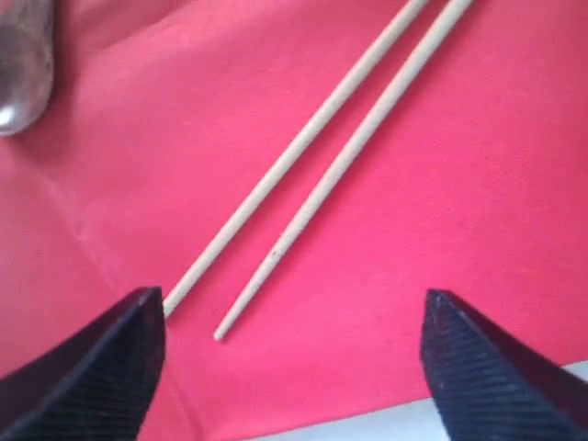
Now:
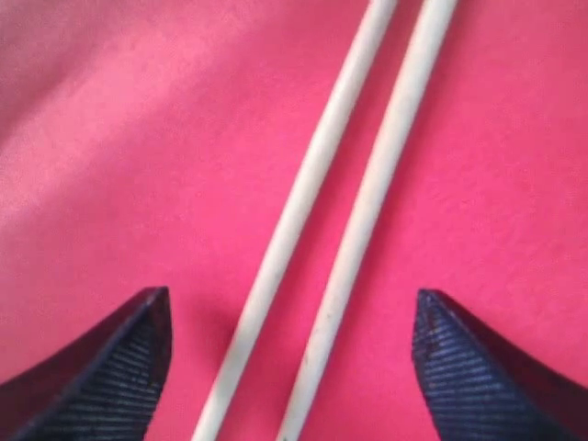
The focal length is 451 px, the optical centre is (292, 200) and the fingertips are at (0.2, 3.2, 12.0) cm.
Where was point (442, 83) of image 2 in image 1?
[438, 67]
